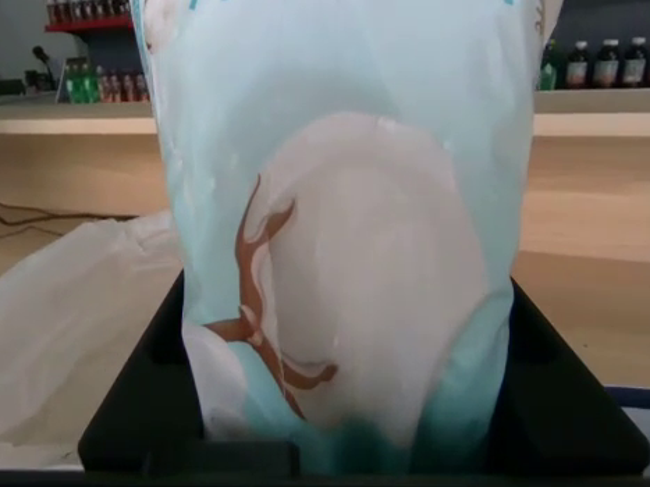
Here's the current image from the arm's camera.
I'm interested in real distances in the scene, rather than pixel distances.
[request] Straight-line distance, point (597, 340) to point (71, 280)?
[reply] Straight line: 39.8 cm.
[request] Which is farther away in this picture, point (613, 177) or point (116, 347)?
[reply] I'd go with point (613, 177).
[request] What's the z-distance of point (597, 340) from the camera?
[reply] Depth: 35.7 cm.
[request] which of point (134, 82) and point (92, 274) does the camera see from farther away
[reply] Probably point (134, 82).
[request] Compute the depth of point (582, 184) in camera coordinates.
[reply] Somewhere near 47.2 cm.
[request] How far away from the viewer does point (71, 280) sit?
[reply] I'd estimate 32.8 cm.
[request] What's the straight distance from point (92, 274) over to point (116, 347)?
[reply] It comes to 6.0 cm.
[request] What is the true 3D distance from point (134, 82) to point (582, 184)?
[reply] Around 216.1 cm.
